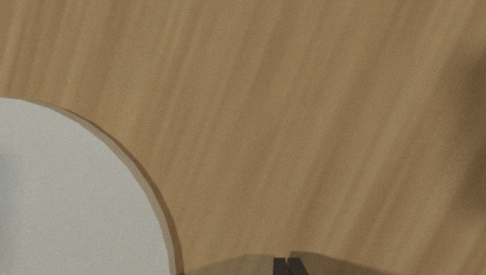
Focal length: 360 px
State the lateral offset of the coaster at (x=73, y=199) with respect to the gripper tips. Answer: 2.1 in to the left or so.
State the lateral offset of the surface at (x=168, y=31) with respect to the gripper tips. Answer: 1.1 in to the left or so.
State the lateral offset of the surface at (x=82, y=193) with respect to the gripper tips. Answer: 2.0 in to the left or so.
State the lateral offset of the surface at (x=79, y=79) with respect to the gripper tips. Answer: 2.0 in to the left or so.
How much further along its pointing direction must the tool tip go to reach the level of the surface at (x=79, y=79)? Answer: It's 0.7 in.
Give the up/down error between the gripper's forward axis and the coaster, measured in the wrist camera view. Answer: Target offset 0.5 in up.
